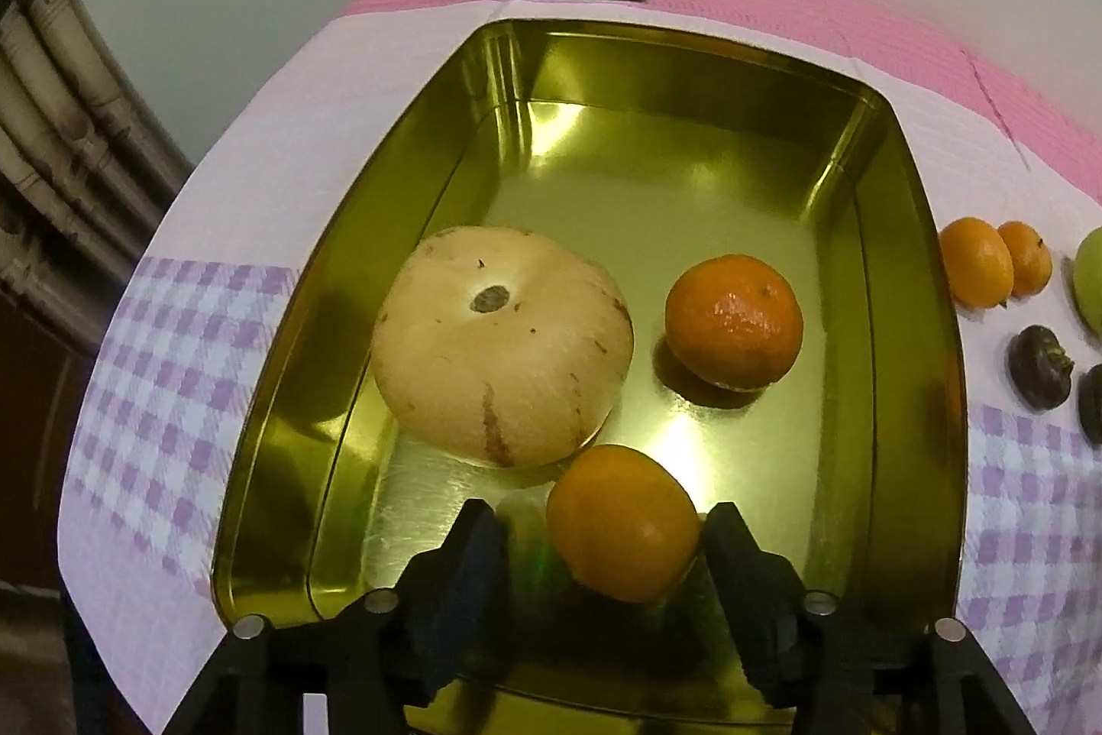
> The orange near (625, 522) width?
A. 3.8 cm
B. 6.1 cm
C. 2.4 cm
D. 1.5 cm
A. 3.8 cm
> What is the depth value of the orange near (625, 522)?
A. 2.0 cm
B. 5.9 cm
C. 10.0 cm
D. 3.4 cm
C. 10.0 cm
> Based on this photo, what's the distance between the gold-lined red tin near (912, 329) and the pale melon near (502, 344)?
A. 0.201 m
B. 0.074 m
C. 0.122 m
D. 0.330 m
C. 0.122 m
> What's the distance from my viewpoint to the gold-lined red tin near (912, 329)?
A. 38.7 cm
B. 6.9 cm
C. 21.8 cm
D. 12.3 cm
D. 12.3 cm
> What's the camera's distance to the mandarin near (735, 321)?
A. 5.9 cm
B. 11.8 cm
B. 11.8 cm
